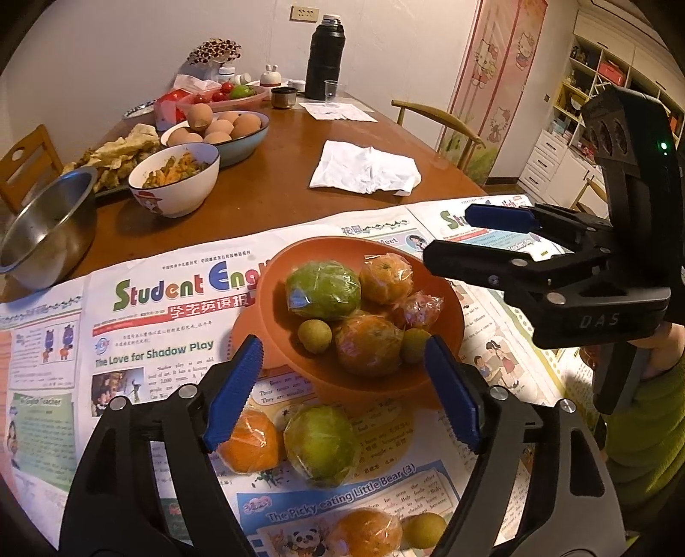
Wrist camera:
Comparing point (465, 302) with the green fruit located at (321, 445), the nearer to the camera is the green fruit located at (321, 445).
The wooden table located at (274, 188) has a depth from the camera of 12.5 inches.
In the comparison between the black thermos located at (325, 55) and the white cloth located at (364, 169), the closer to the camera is the white cloth.
